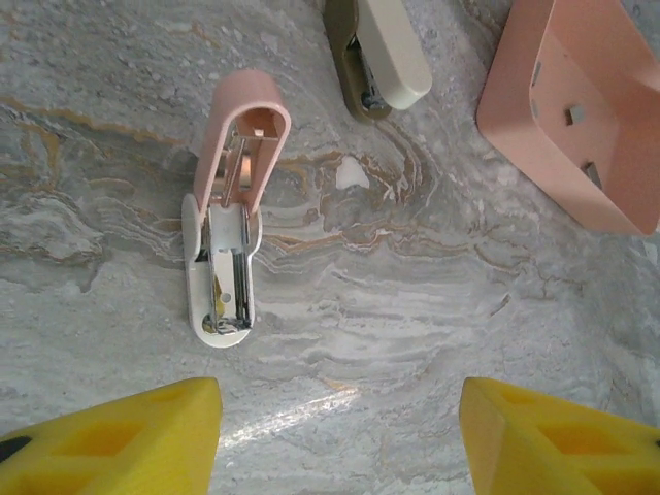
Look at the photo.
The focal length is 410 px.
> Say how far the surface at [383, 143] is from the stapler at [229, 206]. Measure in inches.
Looks like 4 inches.
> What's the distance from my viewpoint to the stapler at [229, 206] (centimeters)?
Roughly 16 centimeters.
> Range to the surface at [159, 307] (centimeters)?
Estimated at 17 centimeters.
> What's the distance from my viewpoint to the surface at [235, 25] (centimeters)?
19 centimeters from the camera.
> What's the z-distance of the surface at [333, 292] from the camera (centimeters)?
It's roughly 21 centimeters from the lens.
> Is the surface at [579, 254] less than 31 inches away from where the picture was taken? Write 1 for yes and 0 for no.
1
